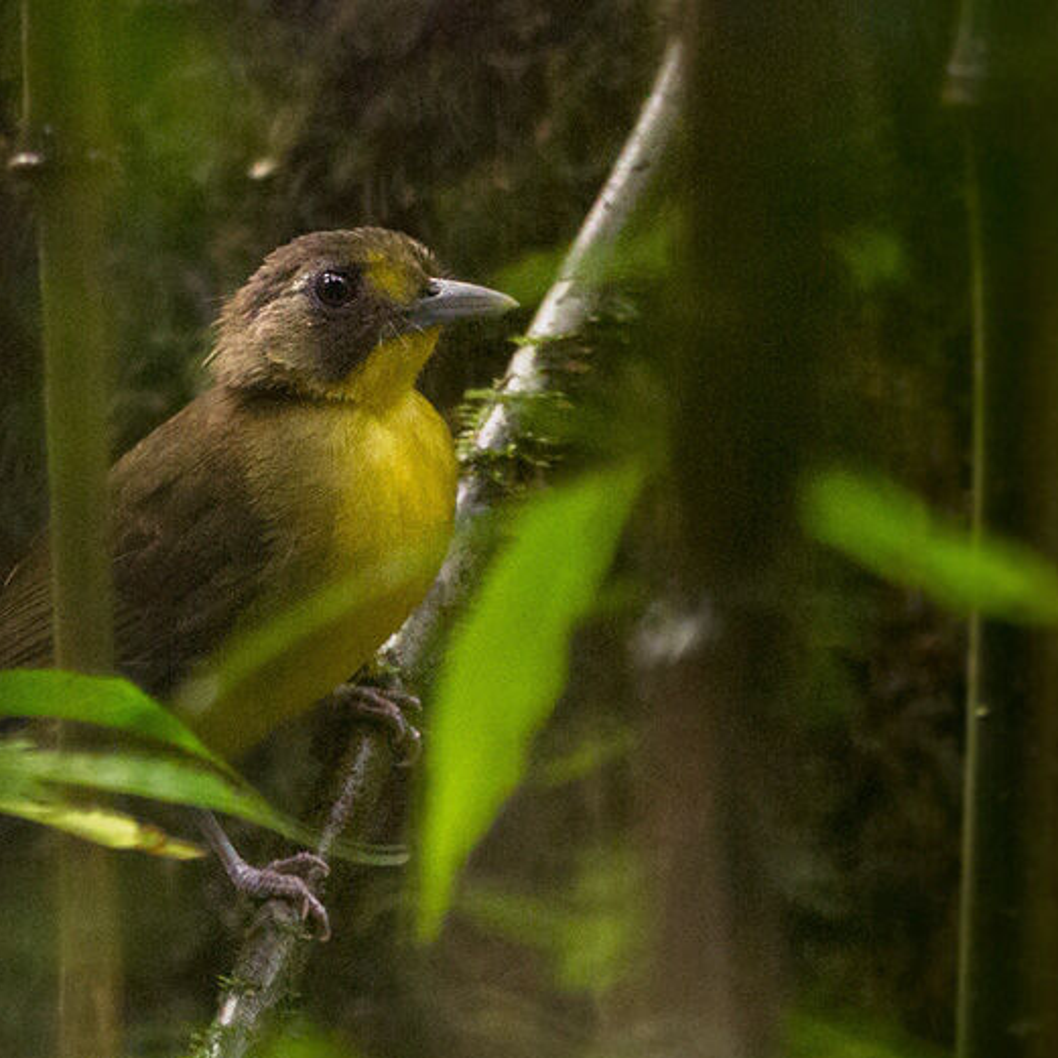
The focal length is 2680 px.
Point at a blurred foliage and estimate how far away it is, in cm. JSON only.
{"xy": [510, 671], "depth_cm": 32.0}
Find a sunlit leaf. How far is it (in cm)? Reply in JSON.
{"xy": [106, 772], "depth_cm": 33.8}
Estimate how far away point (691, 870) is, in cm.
29.0
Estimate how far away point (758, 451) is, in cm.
28.5
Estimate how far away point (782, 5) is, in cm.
27.8
